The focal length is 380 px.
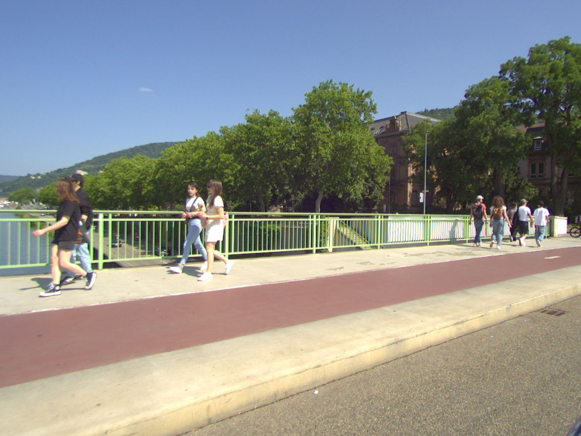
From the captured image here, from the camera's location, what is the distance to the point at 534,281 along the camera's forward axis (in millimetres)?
6952

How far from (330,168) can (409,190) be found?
29.8 meters

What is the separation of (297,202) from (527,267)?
63.7 meters

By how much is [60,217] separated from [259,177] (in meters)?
39.4

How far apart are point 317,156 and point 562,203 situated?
2836cm

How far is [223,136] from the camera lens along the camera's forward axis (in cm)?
4901

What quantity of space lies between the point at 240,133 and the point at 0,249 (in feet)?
138

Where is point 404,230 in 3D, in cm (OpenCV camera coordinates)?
(371, 40, 1207)

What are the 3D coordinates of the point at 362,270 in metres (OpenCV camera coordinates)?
(1.46, 1.02, 7.61)

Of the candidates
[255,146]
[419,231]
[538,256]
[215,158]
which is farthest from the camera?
[215,158]

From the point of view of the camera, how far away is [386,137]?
72657 mm

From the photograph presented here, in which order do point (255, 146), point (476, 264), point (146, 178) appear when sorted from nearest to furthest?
point (476, 264), point (255, 146), point (146, 178)

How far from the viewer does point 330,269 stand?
764cm

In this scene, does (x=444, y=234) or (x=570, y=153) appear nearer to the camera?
(x=444, y=234)

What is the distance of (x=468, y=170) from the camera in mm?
46047

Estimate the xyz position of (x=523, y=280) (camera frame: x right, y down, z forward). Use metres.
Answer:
(4.46, 1.15, 7.03)

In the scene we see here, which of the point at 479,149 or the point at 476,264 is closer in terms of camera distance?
the point at 476,264

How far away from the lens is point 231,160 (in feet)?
146

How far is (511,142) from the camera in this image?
131ft

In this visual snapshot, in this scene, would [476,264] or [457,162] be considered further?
[457,162]

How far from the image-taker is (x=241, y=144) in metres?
44.2

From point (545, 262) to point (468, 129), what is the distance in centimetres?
3917

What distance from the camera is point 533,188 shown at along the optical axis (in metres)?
53.4
